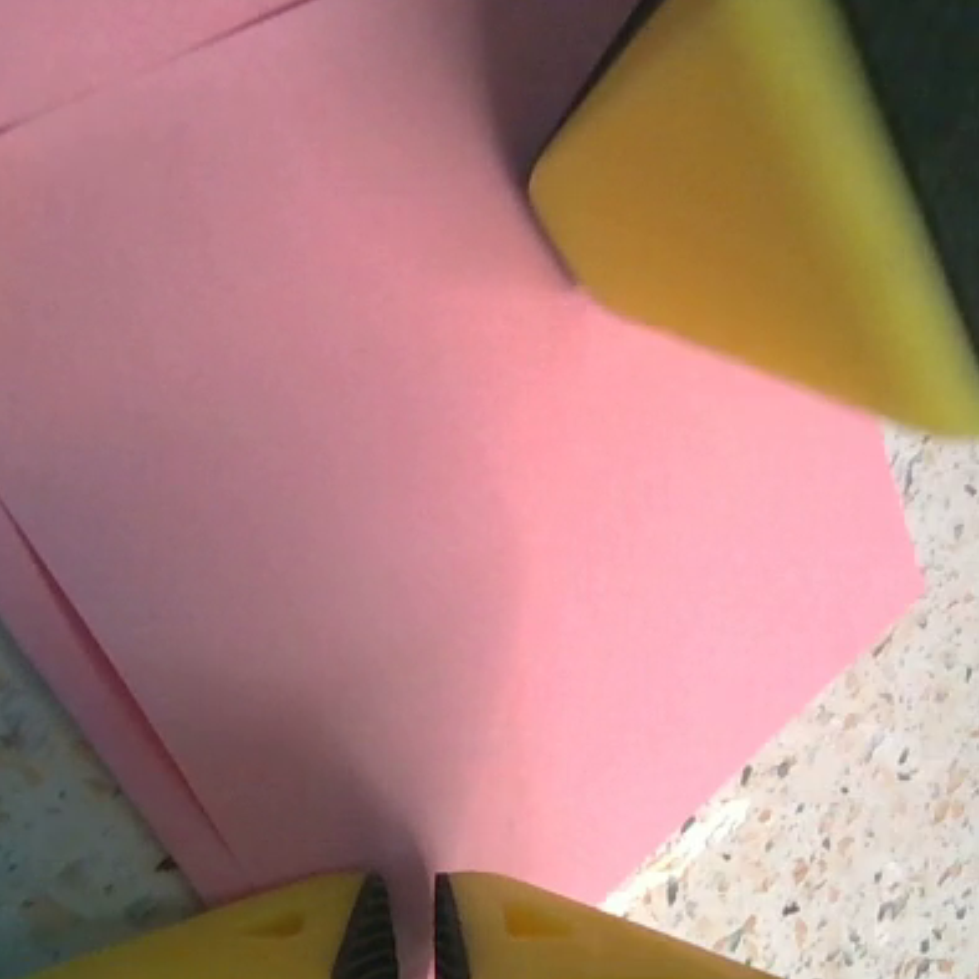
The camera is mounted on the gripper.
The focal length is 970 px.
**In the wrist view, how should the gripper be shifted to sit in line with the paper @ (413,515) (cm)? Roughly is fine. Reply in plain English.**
Roughly 0 cm right and 4 cm up.

